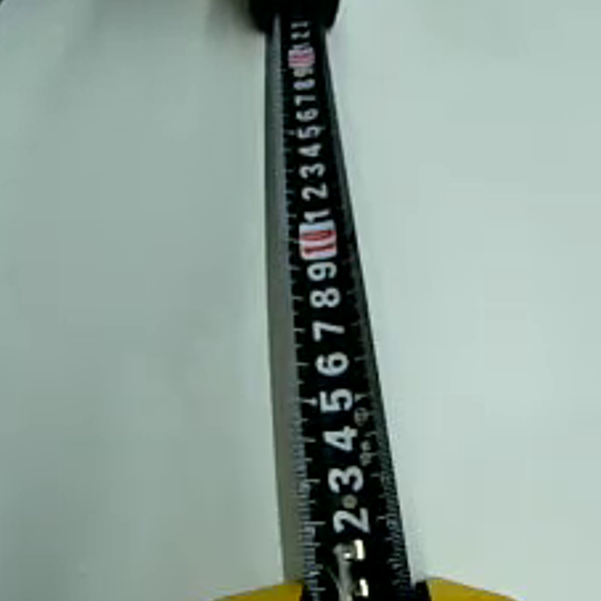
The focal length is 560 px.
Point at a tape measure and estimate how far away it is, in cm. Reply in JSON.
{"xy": [353, 557], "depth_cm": 11.7}
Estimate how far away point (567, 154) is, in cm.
20.1
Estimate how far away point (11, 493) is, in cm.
12.5
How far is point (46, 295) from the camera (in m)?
0.157
